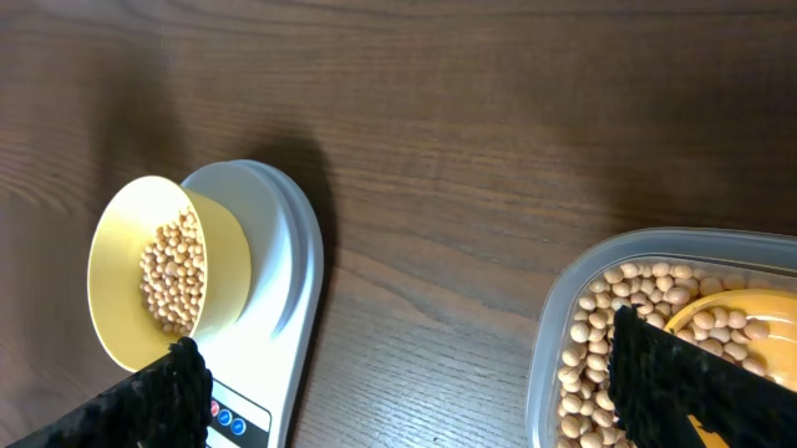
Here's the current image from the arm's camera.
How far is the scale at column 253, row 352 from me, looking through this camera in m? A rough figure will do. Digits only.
0.28

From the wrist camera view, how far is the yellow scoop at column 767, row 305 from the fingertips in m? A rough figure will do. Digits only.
0.13

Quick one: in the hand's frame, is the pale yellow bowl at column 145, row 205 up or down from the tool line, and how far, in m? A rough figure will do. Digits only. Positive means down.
0.03

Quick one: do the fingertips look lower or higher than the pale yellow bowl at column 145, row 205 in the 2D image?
lower

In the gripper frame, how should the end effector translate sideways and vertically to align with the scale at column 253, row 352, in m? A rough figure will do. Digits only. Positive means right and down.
[-0.10, 0.13]

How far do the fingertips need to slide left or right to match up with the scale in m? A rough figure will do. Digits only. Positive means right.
-0.10

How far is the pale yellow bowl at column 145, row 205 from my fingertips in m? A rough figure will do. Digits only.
0.25

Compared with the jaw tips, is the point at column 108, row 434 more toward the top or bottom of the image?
bottom

